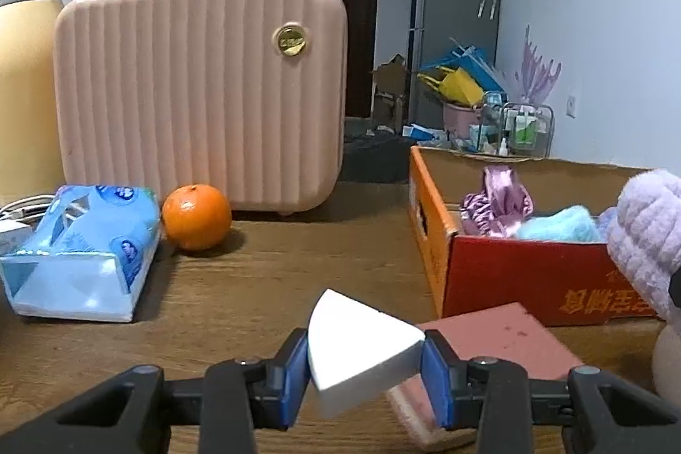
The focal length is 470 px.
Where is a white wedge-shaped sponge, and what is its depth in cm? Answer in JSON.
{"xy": [362, 351], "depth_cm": 13.9}
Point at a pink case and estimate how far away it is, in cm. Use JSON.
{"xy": [177, 83], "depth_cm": 40.4}
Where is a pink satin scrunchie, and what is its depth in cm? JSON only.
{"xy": [497, 210], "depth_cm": 42.3}
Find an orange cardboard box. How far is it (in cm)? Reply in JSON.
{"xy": [566, 283], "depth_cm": 30.4}
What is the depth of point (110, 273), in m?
0.28
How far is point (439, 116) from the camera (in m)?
2.97
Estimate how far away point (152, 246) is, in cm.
35.4
